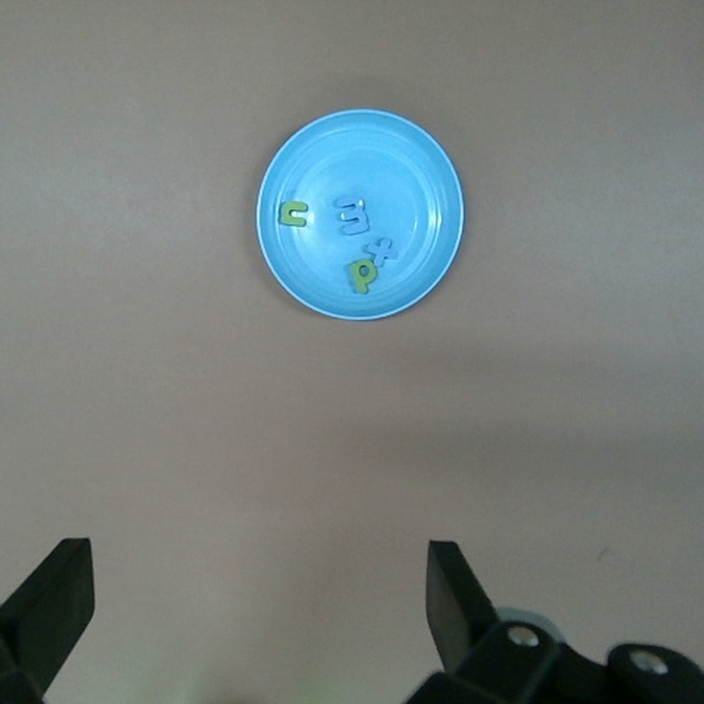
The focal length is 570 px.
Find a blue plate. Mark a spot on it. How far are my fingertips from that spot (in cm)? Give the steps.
Where the fingertips would meet: pixel (259, 573), depth ≈ 16.4 cm
Blue plate: pixel (360, 198), depth ≈ 56.4 cm
Ahead = object depth − fingertip depth = 56.4 − 16.4 = 40.0 cm
Right of the fingertips ≈ 7.5 cm
Down from the fingertips ≈ -22.1 cm
Straight-line distance = √(ahead² + right² + down²) = √(40.0² + 7.5² + (-22.1)²) = 46.3 cm
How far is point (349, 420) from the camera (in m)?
0.61
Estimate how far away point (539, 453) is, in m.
0.61
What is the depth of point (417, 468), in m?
0.61
